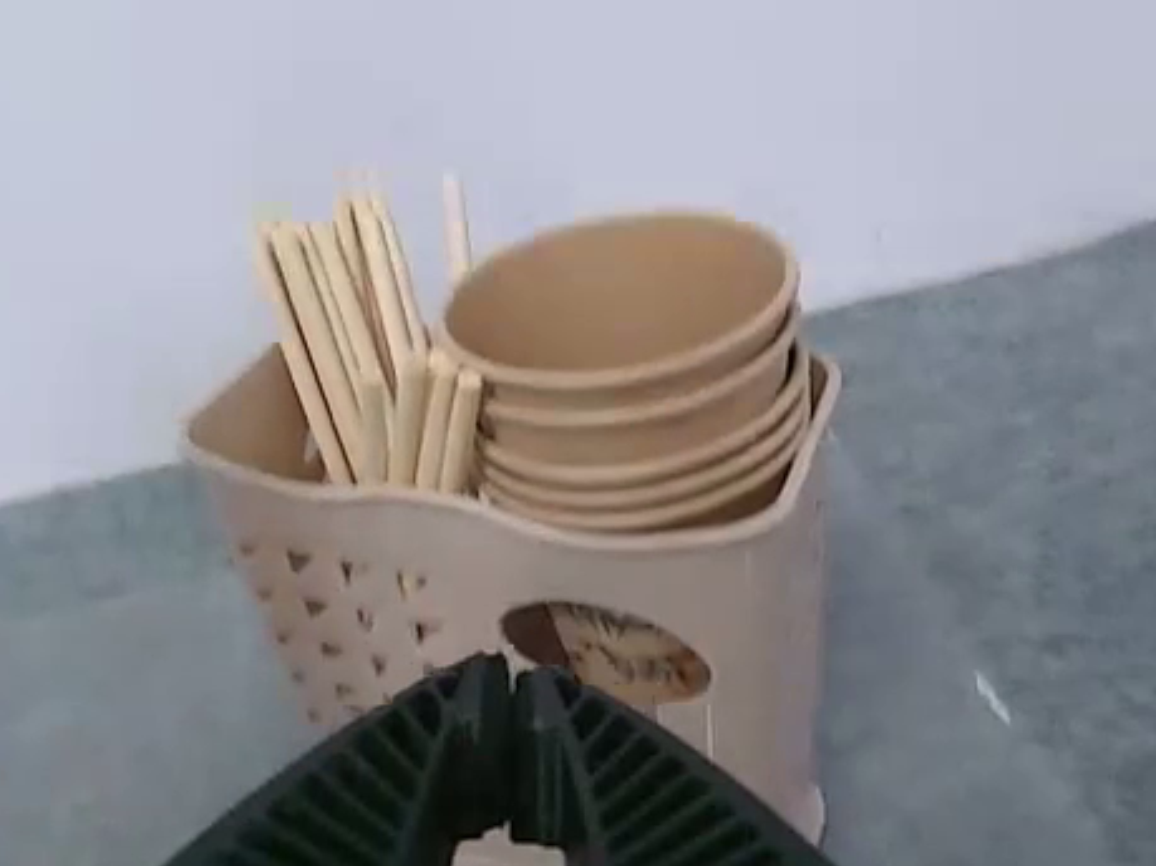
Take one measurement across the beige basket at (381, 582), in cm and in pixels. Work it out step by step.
True size ≈ 14.1 cm
Opposite edges: (245, 577), (818, 600)
Apparent size = √((818 − 245)² + (600 − 577)²) = 573 px
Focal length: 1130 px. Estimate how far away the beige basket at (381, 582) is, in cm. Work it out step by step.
Depth = focal length × true size ÷ apparent size = 1130 × 14.1 ÷ 573 = 27.8 cm
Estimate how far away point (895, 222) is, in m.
0.599
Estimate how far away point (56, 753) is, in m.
0.401
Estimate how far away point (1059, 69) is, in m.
0.577
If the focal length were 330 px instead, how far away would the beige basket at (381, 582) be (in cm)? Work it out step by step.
Depth = focal length × true size ÷ apparent size = 330 × 14.1 ÷ 573 = 8.1 cm
